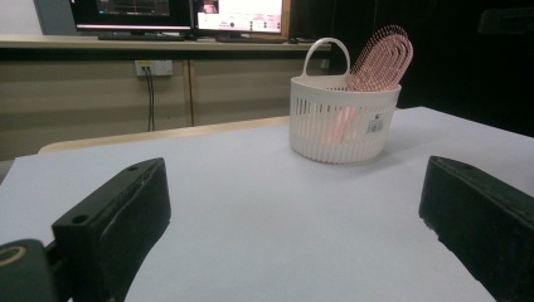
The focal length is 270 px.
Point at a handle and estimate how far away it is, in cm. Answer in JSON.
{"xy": [325, 40], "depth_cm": 40.0}
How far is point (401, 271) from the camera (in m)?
0.212
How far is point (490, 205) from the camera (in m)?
0.067
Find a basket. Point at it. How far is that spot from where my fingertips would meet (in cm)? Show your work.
Where the fingertips would meet: pixel (290, 169), depth ≈ 11.4 cm
Basket: pixel (340, 117), depth ≈ 33.8 cm
Ahead = object depth − fingertip depth = 33.8 − 11.4 = 22.4 cm
Right of the fingertips ≈ 8.1 cm
Down from the fingertips ≈ -4.9 cm
Distance = √(ahead² + right² + down²) = √(22.4² + 8.1² + (-4.9)²) = 24.3 cm
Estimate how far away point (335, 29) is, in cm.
167.0
